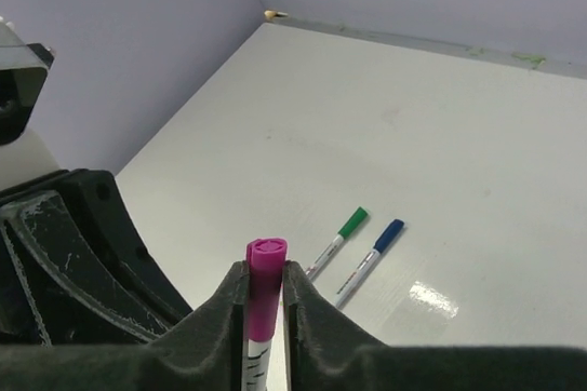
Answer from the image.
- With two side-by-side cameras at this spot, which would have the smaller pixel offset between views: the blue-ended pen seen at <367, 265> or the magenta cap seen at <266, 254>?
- the blue-ended pen
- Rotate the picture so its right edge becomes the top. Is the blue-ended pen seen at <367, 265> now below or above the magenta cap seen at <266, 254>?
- above
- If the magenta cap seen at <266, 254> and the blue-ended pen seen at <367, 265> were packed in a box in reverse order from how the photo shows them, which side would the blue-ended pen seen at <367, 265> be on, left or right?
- left
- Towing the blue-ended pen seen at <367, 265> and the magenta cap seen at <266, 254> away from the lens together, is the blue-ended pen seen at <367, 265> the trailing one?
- no
